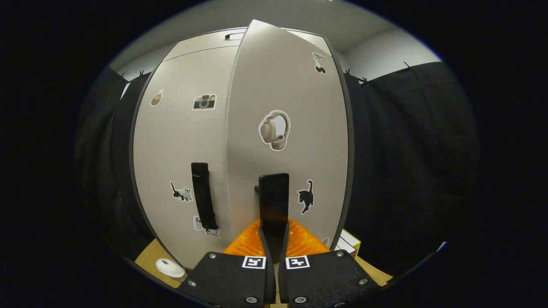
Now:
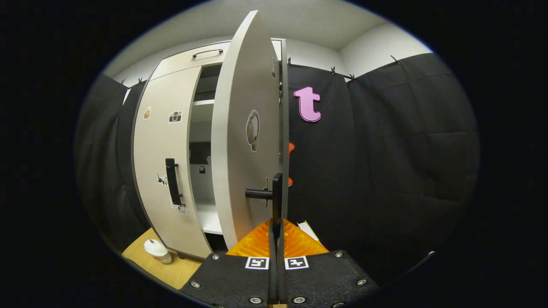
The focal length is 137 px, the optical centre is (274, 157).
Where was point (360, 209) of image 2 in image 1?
[372, 211]
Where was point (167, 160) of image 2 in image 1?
[194, 165]
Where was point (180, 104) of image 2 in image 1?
[212, 86]
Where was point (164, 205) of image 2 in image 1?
[184, 224]
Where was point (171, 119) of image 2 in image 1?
[197, 105]
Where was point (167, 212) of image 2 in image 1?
[188, 233]
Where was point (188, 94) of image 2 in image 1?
[224, 74]
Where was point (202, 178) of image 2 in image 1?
hidden
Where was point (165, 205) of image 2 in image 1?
[185, 225]
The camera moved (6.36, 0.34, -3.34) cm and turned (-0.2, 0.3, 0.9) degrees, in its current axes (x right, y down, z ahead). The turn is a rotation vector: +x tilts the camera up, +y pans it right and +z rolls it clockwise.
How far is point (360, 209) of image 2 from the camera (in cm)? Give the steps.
Same point in image 1: (372, 211)
Lens distortion: too large to triangulate
Depth by eye ≈ 57.5 cm
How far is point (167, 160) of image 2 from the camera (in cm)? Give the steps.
Same point in image 1: (194, 165)
Lens distortion: too large to triangulate
Depth by eye ≈ 12.2 cm
